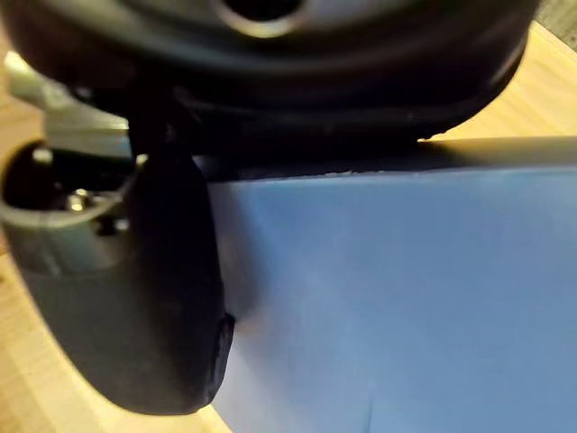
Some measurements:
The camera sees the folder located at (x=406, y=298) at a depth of 63 mm.
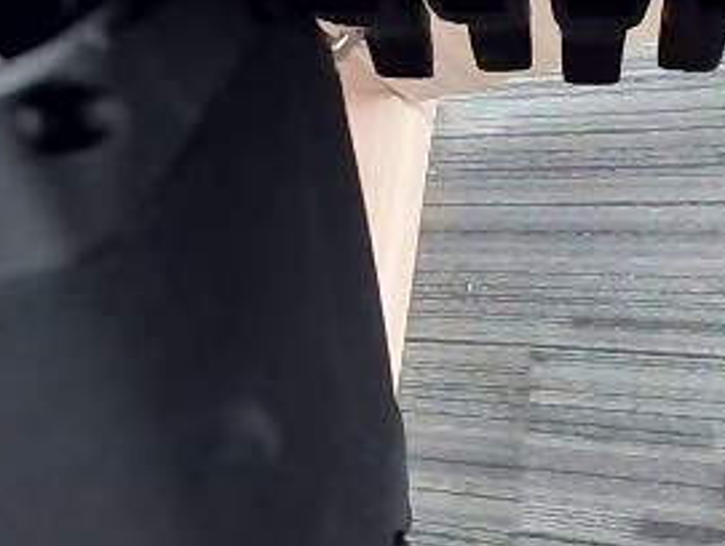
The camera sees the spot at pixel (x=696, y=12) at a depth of 115 mm.
